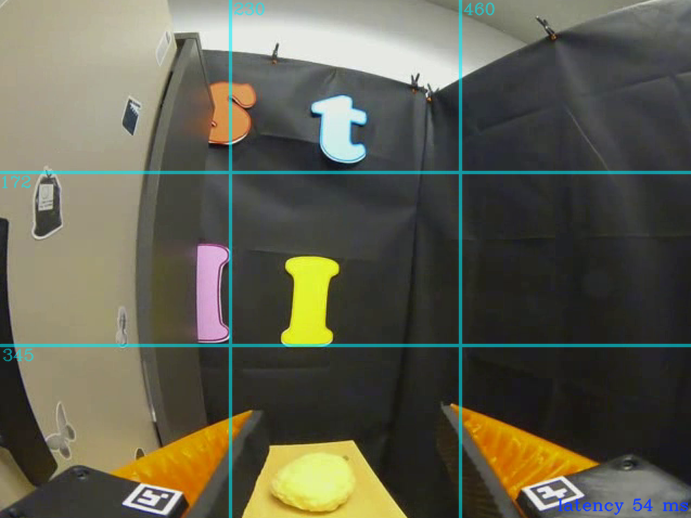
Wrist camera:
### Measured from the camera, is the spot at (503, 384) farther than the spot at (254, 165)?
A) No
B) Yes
A

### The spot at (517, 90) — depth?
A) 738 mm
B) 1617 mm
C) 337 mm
A

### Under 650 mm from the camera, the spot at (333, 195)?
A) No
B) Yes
A

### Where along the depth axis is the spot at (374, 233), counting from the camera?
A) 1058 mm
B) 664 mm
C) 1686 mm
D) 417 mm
A

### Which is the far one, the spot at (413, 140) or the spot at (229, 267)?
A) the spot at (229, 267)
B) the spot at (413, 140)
B

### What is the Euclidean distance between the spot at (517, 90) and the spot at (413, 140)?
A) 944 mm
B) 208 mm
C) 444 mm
C

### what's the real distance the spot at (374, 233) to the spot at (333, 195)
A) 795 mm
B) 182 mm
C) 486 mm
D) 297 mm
B

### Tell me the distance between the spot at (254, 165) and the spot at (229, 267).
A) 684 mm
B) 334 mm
B

